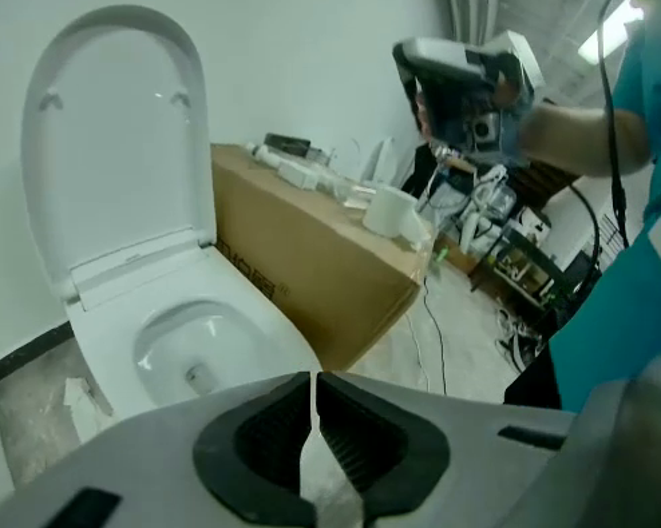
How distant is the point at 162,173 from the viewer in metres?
0.338

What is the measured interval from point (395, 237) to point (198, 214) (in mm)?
488

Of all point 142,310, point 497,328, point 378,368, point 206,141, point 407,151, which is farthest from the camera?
point 407,151

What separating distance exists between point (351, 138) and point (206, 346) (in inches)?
58.90

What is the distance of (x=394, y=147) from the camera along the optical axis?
1870 mm

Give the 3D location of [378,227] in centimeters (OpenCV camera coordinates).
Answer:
(10.7, -8.2, 45.1)

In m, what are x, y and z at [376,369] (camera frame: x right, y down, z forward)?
(0.223, 0.495, 0.873)

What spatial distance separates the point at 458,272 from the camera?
7.815 feet

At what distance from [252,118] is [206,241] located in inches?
22.14

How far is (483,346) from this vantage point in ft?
4.307

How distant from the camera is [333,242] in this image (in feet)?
1.185

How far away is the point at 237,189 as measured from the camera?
1.442 ft

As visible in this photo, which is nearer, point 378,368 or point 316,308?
point 316,308

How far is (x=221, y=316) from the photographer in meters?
0.421

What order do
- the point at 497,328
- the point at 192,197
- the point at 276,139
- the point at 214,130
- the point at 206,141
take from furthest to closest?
1. the point at 497,328
2. the point at 276,139
3. the point at 214,130
4. the point at 192,197
5. the point at 206,141

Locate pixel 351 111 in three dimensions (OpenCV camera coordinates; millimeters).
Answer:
(145, -981, 1141)

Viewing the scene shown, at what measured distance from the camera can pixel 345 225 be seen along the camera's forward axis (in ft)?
1.358

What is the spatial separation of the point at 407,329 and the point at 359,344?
898 millimetres

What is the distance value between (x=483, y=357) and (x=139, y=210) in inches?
76.33

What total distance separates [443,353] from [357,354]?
3.252 ft

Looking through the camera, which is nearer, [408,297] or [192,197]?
[408,297]

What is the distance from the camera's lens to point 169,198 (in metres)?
0.376

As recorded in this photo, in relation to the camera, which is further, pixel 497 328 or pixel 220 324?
pixel 497 328
